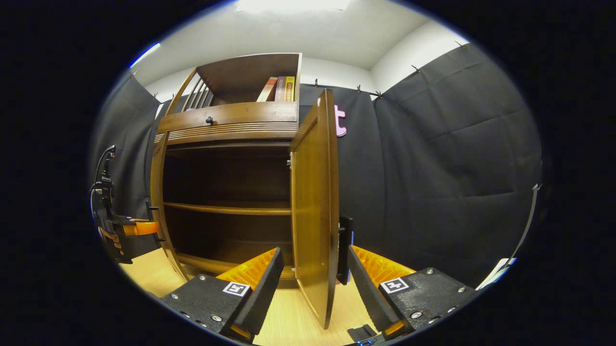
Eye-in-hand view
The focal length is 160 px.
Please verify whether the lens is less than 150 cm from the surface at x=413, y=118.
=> yes
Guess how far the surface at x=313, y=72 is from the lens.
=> 174.0 cm
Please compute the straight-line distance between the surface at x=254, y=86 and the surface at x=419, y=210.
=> 137.9 cm
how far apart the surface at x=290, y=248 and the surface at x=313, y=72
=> 237.6 cm
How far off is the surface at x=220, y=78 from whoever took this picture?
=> 65.0 cm
